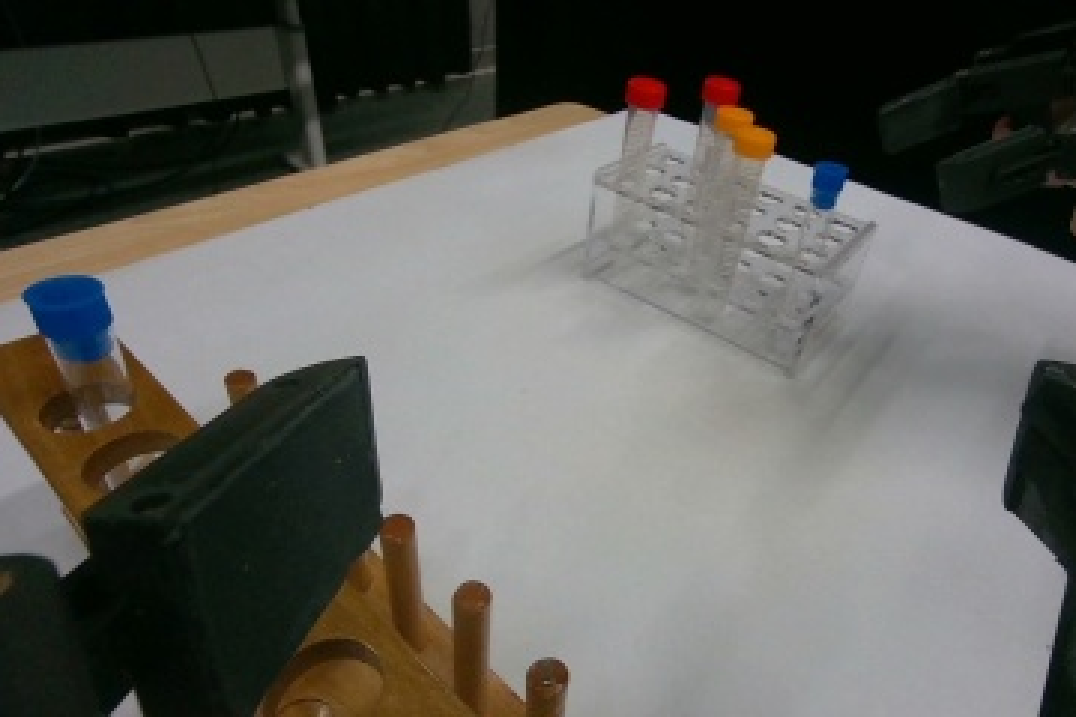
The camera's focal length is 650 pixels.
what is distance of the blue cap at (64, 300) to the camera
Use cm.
16.6 centimetres
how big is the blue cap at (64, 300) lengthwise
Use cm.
2.3 centimetres
